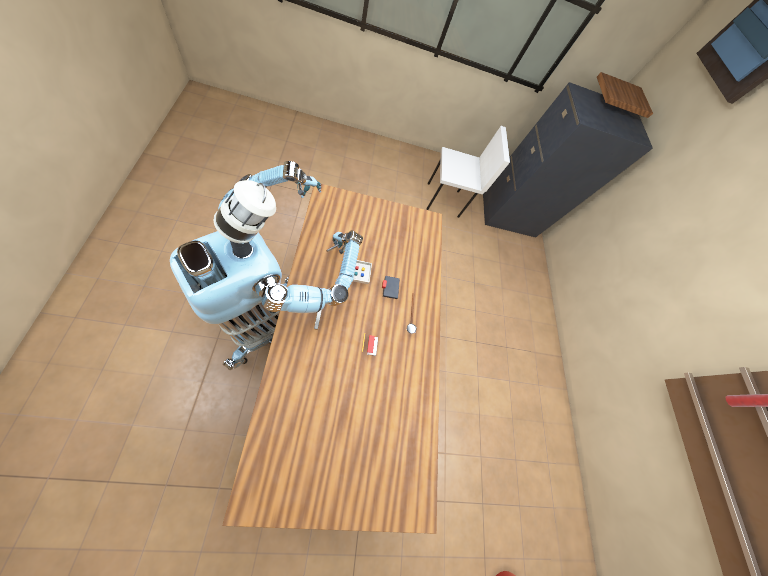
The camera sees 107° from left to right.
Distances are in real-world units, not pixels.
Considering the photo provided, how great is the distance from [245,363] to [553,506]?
2565 mm

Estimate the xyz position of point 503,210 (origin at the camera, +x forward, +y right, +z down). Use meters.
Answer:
(2.914, 1.230, -0.798)

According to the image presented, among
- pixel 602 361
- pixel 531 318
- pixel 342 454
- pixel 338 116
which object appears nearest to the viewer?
pixel 342 454

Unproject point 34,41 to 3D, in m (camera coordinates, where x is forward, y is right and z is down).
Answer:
(1.562, -1.929, -1.360)

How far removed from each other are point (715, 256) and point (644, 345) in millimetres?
698

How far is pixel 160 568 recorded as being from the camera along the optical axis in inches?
61.39

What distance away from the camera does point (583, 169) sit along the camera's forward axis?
237.8 cm

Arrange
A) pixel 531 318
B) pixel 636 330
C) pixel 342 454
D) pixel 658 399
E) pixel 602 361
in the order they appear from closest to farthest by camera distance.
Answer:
pixel 342 454 → pixel 658 399 → pixel 636 330 → pixel 602 361 → pixel 531 318

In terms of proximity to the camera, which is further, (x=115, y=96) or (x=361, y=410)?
(x=115, y=96)

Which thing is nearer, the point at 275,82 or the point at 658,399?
the point at 658,399

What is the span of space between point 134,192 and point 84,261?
2.206 ft

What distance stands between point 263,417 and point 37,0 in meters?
2.55

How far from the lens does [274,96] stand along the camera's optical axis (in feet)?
9.90

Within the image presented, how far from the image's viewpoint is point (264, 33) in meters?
2.52

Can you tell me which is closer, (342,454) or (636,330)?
(342,454)

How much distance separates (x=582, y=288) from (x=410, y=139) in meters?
2.43

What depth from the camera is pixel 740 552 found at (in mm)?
1388

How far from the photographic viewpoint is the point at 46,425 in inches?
65.84

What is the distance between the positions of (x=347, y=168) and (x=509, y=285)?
2.08 metres

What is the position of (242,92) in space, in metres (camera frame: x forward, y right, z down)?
(3.013, -1.507, -2.082)

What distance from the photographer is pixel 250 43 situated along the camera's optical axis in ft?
8.52

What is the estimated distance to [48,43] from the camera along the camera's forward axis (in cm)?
163.0

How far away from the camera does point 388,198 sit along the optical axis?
9.736 feet
